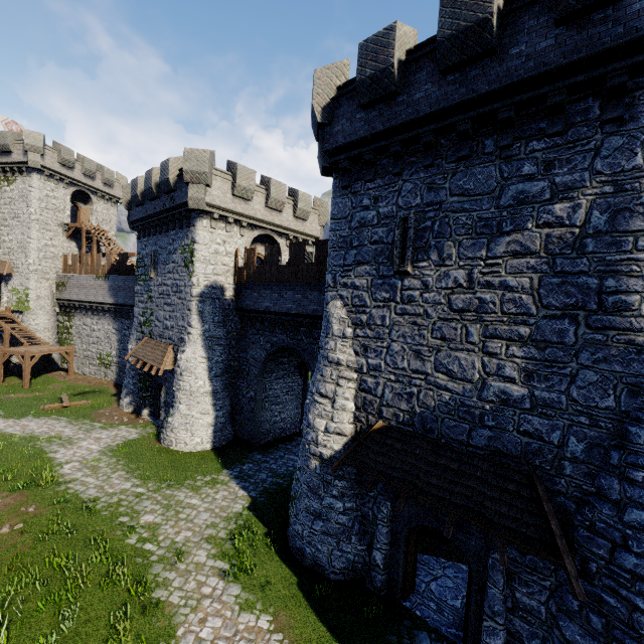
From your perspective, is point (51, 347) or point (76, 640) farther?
point (51, 347)

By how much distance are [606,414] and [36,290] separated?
43273 mm

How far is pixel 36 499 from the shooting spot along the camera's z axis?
13.5 meters

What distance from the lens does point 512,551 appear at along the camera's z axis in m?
7.89

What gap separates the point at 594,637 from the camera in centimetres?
655

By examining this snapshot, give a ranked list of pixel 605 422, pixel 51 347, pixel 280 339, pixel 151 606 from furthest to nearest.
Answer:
pixel 51 347 > pixel 280 339 > pixel 151 606 > pixel 605 422

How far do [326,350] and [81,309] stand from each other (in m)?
32.7

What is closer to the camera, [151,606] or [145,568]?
[151,606]

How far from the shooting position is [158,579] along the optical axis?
10094mm

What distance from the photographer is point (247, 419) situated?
20.7 m

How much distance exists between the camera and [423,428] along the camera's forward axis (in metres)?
9.44

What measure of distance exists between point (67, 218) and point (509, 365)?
142 ft

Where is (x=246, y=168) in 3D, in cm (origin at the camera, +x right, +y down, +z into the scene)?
(-460, -929, 1950)

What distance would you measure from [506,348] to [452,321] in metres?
1.50

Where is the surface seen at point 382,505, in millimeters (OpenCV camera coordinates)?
(1919, 5788, 10148)

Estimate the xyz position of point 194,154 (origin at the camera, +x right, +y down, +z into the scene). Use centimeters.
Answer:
(-696, -916, 1761)

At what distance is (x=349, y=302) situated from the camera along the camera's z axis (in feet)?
37.0

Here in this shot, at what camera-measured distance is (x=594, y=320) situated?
6926 mm

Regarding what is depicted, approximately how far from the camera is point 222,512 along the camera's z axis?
13.5 metres

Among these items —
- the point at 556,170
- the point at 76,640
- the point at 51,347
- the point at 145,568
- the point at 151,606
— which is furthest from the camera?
the point at 51,347

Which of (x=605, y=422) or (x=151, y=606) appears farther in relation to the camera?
(x=151, y=606)

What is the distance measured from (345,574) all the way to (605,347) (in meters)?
10.1

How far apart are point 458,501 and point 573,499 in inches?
94.3
